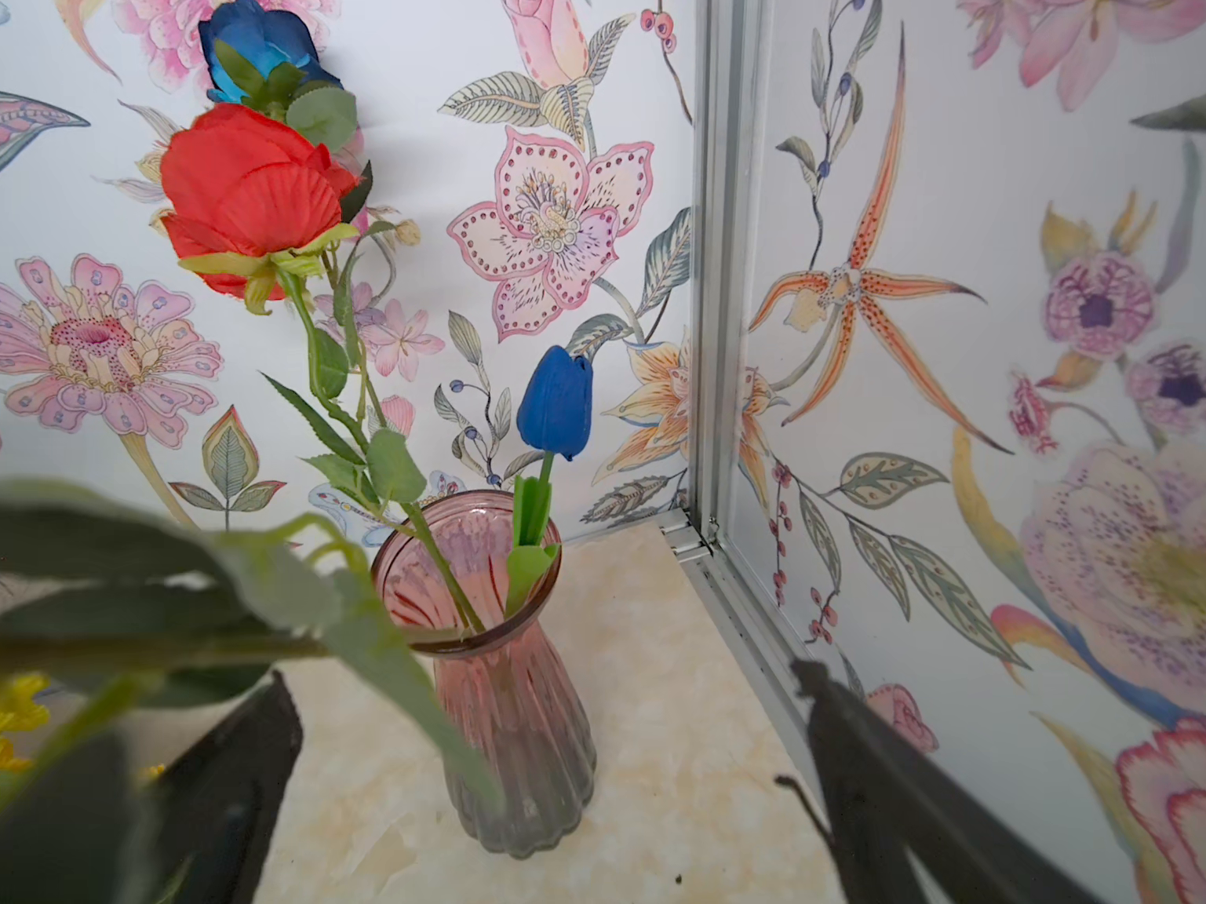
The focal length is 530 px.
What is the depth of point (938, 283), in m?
0.28
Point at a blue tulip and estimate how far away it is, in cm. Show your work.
Position in the image: (558, 396)
Endpoints: (543, 450), (578, 356)
Size in pixels = √((578 − 543)² + (450 − 356)²) = 100 px
Physical size ≈ 4.0 cm
Depth = focal length × physical size ÷ size in pixels = 530 × 4.0 ÷ 100 = 21.2 cm
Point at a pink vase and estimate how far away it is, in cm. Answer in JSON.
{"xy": [505, 690], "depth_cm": 27.8}
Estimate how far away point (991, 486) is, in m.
0.27
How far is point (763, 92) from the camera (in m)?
0.37
